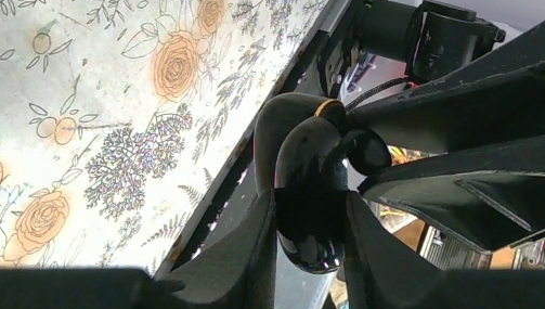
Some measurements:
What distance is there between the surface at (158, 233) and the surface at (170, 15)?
About 0.141 meters apart.
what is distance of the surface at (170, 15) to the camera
About 0.254 meters from the camera.
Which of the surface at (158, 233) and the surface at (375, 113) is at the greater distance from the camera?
The surface at (158, 233) is further away.
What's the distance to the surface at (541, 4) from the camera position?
About 0.729 meters from the camera.
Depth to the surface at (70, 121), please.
Roughly 0.221 meters from the viewpoint.
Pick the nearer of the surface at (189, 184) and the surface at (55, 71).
The surface at (55, 71) is closer to the camera.
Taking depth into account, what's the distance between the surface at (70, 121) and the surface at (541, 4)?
It comes to 0.780 meters.
